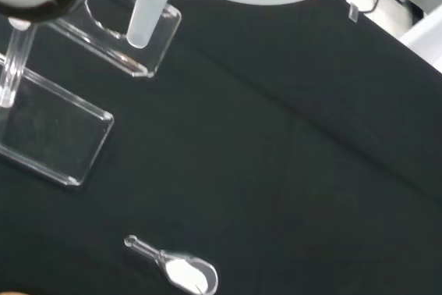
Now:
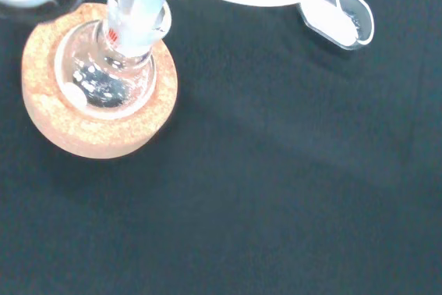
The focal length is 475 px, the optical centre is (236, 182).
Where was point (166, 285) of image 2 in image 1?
out of view
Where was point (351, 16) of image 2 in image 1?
[202, 274]
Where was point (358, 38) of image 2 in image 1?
[207, 289]
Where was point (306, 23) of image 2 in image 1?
[169, 280]
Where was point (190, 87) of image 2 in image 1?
out of view
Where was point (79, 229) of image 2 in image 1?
out of view
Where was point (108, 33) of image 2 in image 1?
out of view
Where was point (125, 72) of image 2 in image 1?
out of view
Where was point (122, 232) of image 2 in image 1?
out of view
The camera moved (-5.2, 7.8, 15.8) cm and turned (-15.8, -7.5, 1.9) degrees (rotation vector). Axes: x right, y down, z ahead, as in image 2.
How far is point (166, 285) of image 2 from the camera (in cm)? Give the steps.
Match in image 1: out of view, so can't triangulate
Estimated depth ≈ 27.2 cm
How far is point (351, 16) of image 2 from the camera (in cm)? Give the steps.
Match in image 1: (202, 274)
Lens distortion: small
Without the rotation = (202, 274) rotated by (15.8, 7.5, -1.9) degrees = (266, 142)
Disparity in y = 142 - 16 = 126 px
Pixels from centre = 142 - 182 = -40 px
Depth = (focal length × move down - pixels from centre × move ahead) / disparity = (475 × 7.8 - (-40) × 15.8) / 126 = (3705 - (-632)) / 126 = 4337 / 126 = 34.4 cm
